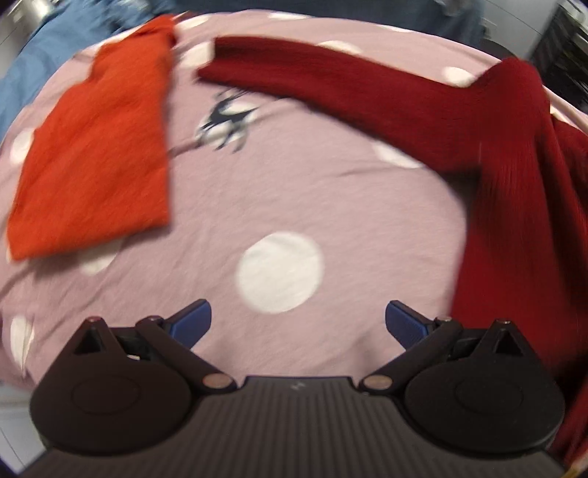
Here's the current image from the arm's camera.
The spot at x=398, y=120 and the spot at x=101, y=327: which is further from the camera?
the spot at x=398, y=120
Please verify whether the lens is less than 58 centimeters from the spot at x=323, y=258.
yes
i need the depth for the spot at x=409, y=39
35.0 centimeters
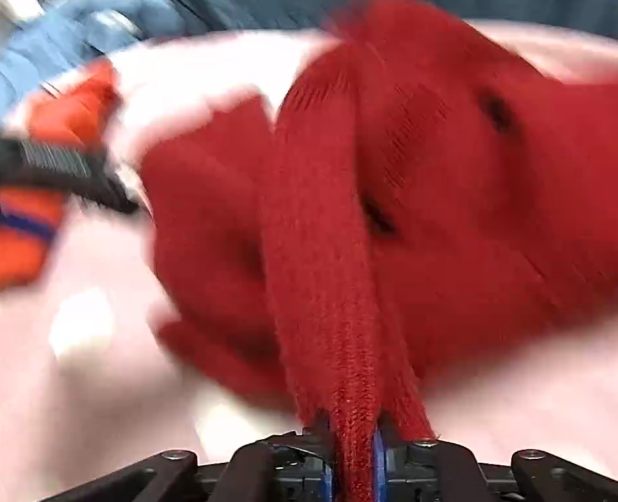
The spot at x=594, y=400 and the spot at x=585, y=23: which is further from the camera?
the spot at x=585, y=23
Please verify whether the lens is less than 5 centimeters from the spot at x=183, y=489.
no
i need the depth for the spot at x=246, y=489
7.5 centimeters
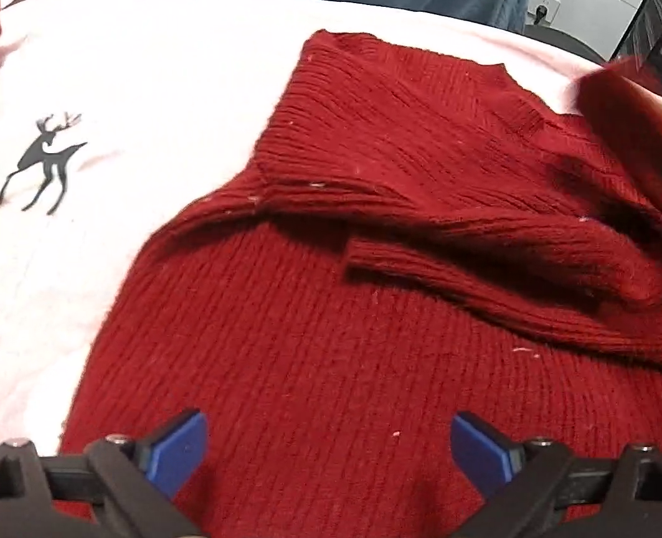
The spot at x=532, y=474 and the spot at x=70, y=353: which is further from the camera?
the spot at x=70, y=353
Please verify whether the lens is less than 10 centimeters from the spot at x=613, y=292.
no
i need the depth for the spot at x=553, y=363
22.0 centimeters
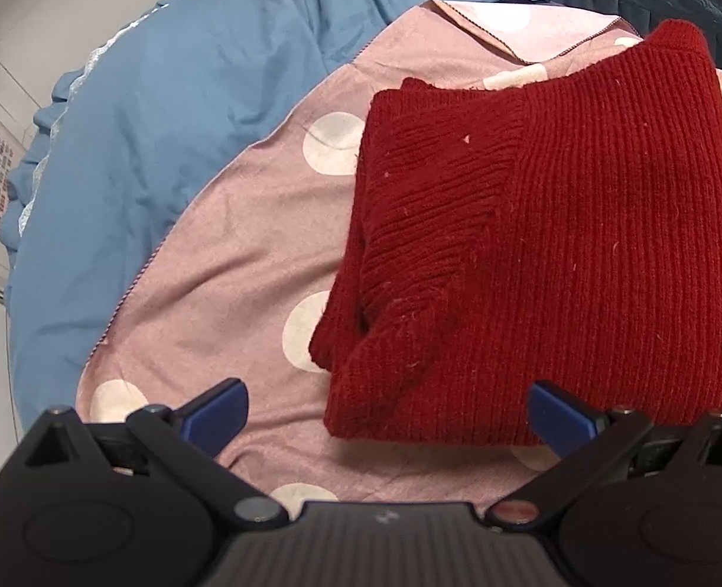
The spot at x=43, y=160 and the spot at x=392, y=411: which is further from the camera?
the spot at x=43, y=160
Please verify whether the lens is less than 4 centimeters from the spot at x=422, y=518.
no
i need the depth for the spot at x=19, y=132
87.5 centimeters
